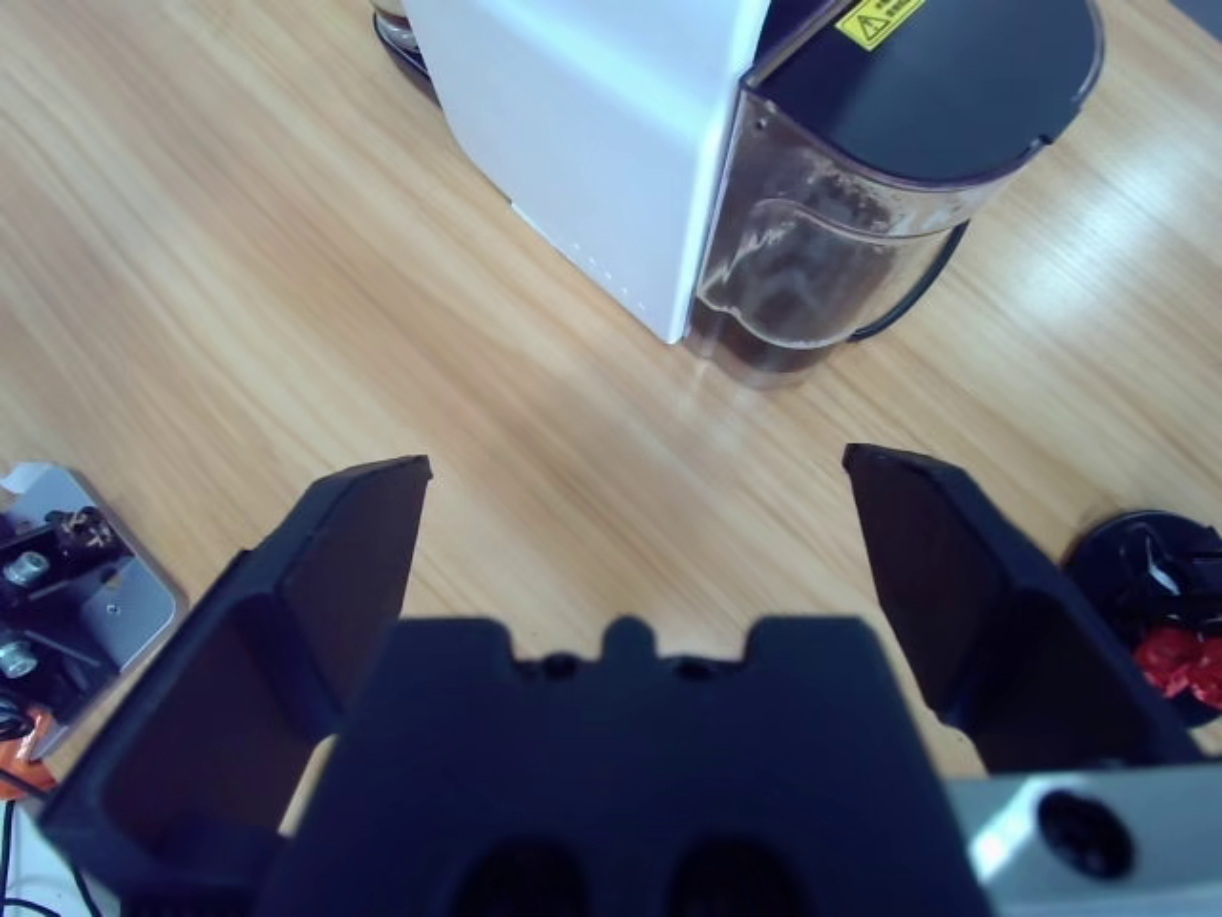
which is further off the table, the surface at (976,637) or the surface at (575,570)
The surface at (976,637)
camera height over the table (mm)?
Approx. 296 mm
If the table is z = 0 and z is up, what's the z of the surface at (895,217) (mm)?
Approx. 154 mm
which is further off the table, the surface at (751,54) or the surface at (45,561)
The surface at (751,54)
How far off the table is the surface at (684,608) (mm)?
Approx. 0 mm
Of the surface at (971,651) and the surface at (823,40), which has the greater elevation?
The surface at (971,651)
